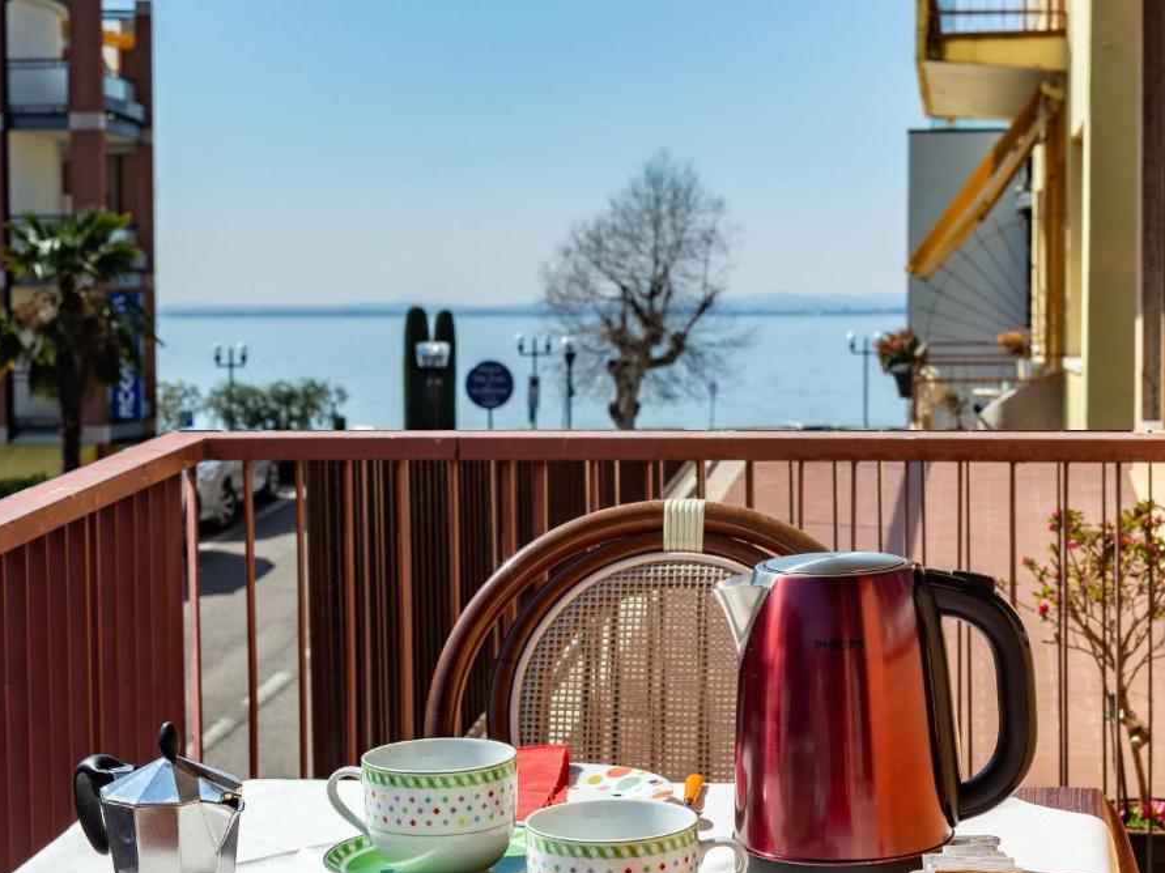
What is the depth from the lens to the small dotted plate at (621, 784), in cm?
180.5
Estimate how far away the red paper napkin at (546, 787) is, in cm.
179.1
